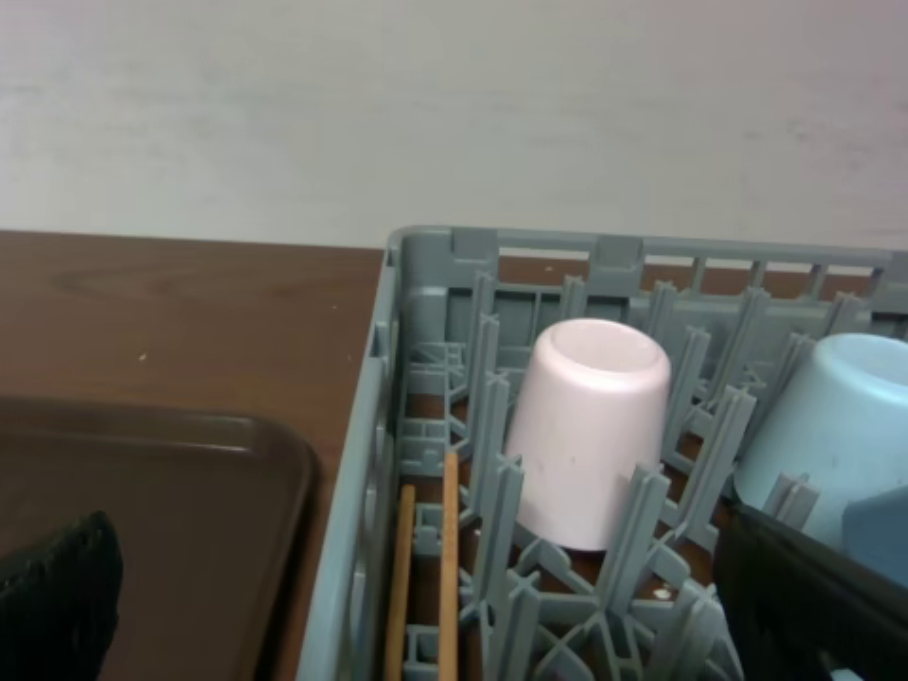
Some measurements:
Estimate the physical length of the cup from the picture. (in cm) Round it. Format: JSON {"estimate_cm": 10}
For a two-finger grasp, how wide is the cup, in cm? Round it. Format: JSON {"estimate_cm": 6}
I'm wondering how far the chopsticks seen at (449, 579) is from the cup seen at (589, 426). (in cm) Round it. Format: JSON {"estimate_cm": 9}
